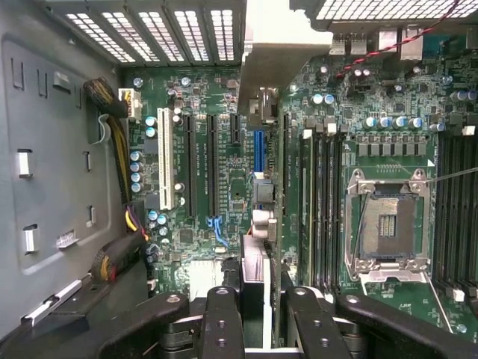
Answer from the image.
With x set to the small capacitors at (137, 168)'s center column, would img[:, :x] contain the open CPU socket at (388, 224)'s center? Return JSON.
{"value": "no"}
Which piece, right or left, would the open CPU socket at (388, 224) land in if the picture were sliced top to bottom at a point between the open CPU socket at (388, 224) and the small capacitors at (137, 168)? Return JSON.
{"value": "right"}
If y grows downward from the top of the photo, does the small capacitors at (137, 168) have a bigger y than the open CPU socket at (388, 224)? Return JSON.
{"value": "no"}
